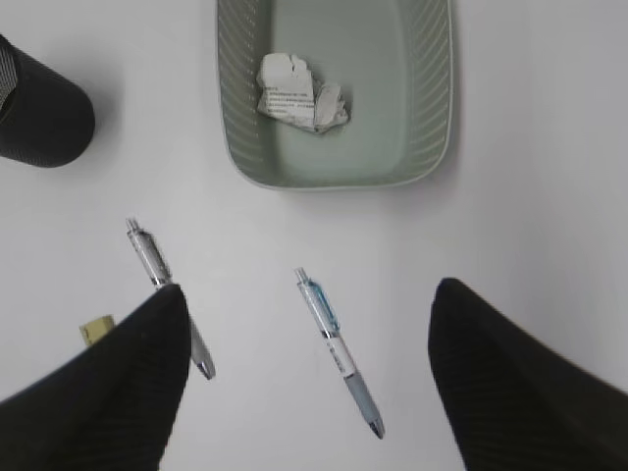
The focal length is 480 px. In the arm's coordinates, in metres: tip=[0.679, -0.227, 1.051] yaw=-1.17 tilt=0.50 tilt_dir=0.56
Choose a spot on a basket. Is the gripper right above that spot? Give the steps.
Basket: at (385, 49)
Where the gripper would land: (334, 269)
Error right in the image: about 0.044 m
Error up in the image: about 0.180 m
Image right, in the arm's axes = (cos(yaw), sin(yaw)) = (cos(-1.17), sin(-1.17)) = (0.390, -0.921)
Image up, in the arm's axes = (-sin(yaw), cos(yaw)) = (0.921, 0.390)
Move = error right * image right + error up * image up = 0.044 * (0.390, -0.921) + 0.180 * (0.921, 0.390) = (0.183, 0.030) m
Target = tip + move = (0.679, -0.227) + (0.183, 0.030) = (0.862, -0.197) m
Distance to move = sqrt(0.183^2 + 0.030^2) = 0.185 m
Lined up (within 0.02 m)? 0.185 >= 0.02, so no
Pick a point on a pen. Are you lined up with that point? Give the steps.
Pen: at (312, 293)
Where the gripper would land: (334, 269)
Error right in the image: about -0.018 m
Error up in the image: about -0.019 m
Image right, in the arm's axes = (cos(yaw), sin(yaw)) = (cos(-1.17), sin(-1.17)) = (0.390, -0.921)
Image up, in the arm's axes = (-sin(yaw), cos(yaw)) = (0.921, 0.390)
Move = error right * image right + error up * image up = -0.018 * (0.390, -0.921) + (-0.019) * (0.921, 0.390) = (-0.025, 0.009) m
Target = tip + move = (0.679, -0.227) + (-0.025, 0.009) = (0.654, -0.218) m
Distance to move = sqrt((-0.025)^2 + 0.009^2) = 0.027 m
Lined up (within 0.02 m)? 0.027 >= 0.02, so no
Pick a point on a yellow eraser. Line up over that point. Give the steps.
Yellow eraser: at (99, 326)
Where the gripper would land: (334, 269)
Error right in the image: about -0.188 m
Error up in the image: about -0.043 m
Image right, in the arm's axes = (cos(yaw), sin(yaw)) = (cos(-1.17), sin(-1.17)) = (0.390, -0.921)
Image up, in the arm's axes = (-sin(yaw), cos(yaw)) = (0.921, 0.390)
Move = error right * image right + error up * image up = -0.188 * (0.390, -0.921) + (-0.043) * (0.921, 0.390) = (-0.113, 0.156) m
Target = tip + move = (0.679, -0.227) + (-0.113, 0.156) = (0.566, -0.071) m
Distance to move = sqrt((-0.113)^2 + 0.156^2) = 0.193 m
Lined up before the move (within 0.02 m)? 0.193 >= 0.02, so no
